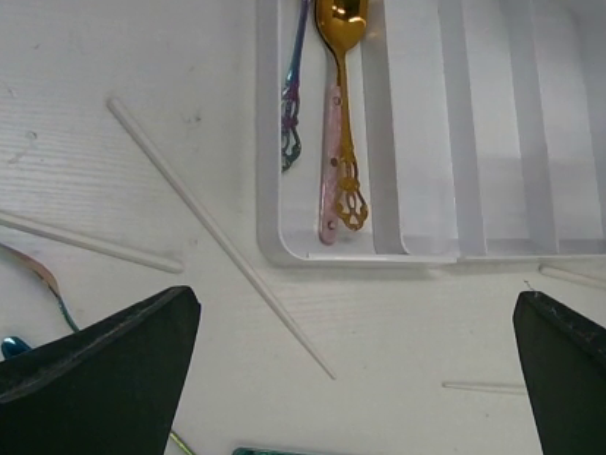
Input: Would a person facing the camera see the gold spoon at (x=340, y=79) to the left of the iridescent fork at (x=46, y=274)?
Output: yes
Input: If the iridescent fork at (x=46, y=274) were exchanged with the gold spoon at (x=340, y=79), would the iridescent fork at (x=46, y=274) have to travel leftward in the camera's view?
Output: no
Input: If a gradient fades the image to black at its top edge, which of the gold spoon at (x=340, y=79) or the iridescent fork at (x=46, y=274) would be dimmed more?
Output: the gold spoon
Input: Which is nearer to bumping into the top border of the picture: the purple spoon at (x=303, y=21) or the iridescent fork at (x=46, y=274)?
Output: the purple spoon
